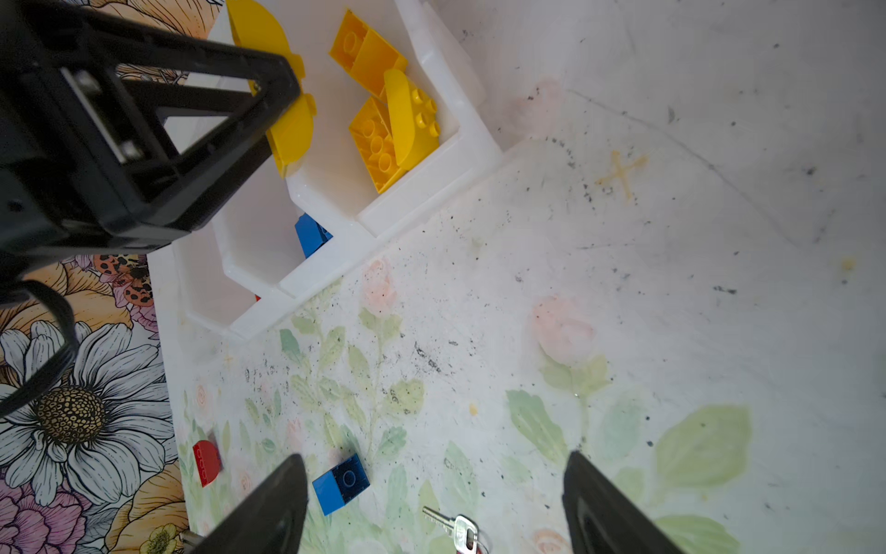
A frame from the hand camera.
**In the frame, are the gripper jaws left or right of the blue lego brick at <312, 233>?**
right

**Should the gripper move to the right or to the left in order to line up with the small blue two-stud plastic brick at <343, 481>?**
left

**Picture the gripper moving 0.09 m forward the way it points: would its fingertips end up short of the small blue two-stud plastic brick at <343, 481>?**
yep

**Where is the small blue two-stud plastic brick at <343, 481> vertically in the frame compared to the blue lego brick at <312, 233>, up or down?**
down

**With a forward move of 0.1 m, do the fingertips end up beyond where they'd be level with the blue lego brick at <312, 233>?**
nope

